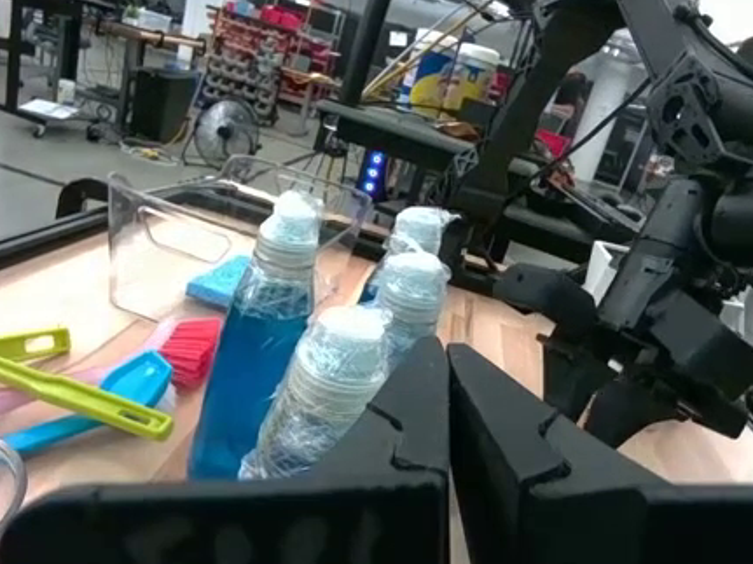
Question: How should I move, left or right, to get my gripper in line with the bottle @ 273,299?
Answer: left

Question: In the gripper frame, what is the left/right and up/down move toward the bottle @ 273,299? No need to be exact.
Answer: left: 75 mm, then down: 59 mm

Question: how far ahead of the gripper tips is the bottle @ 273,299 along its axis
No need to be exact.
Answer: roughly 169 mm

